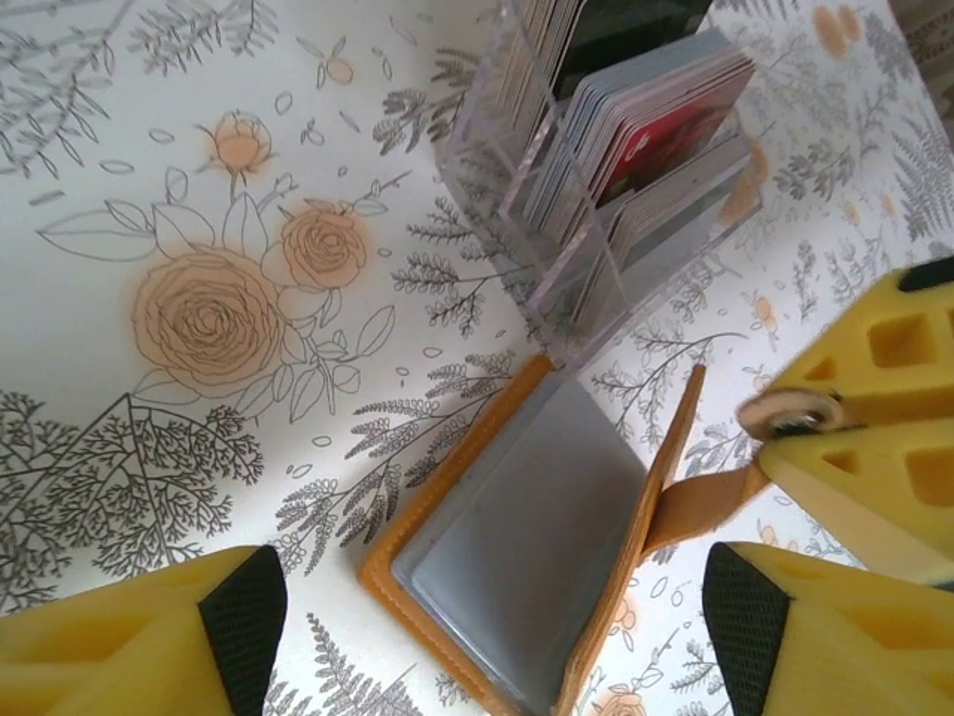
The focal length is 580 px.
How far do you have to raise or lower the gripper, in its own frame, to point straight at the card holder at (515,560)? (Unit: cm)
Down 6.2 centimetres.
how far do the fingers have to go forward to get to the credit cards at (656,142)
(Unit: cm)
13.0 centimetres.
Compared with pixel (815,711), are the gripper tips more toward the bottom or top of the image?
Top.
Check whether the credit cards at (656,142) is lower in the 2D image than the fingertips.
No.
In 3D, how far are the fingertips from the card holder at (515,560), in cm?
9.0 centimetres.
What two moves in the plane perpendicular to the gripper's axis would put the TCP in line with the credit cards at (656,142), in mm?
Right 54 millimetres, up 53 millimetres.
